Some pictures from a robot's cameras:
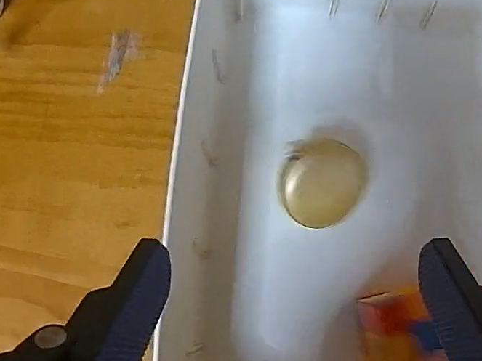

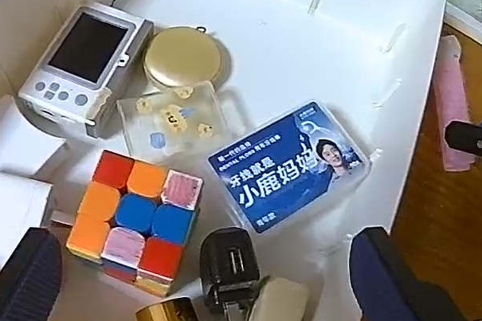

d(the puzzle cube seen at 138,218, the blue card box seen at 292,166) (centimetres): 9.4
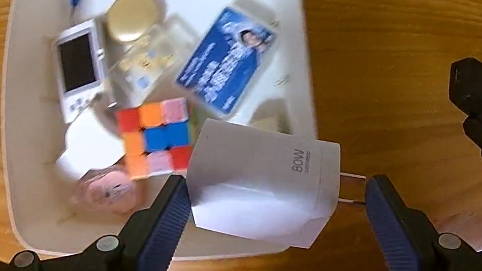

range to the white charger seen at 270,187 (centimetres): 11.1
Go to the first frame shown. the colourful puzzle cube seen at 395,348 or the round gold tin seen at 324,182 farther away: round gold tin
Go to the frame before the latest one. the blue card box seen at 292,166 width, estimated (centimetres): 5.4
